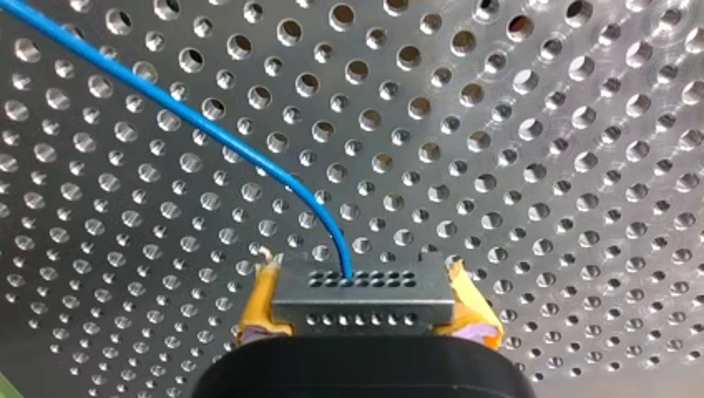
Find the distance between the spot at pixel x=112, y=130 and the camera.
21.0 cm
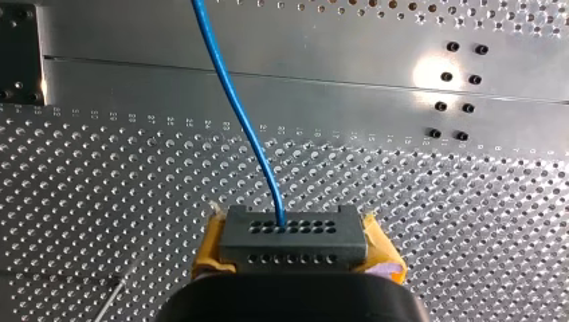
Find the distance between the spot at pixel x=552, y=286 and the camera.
50.4 cm
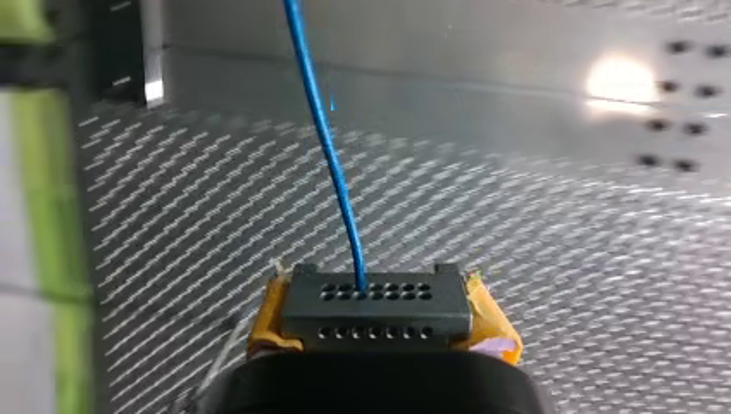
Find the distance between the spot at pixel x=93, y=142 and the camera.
46.4 cm
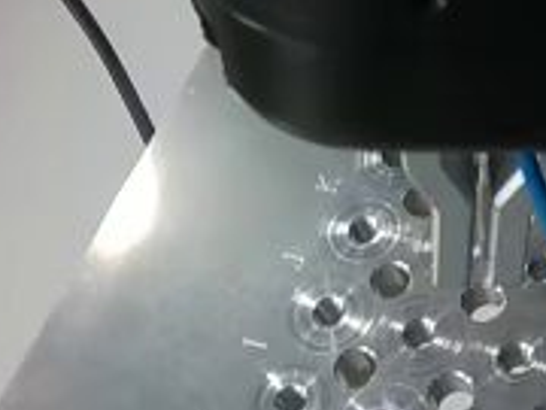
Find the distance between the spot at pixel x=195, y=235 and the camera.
21.3 cm
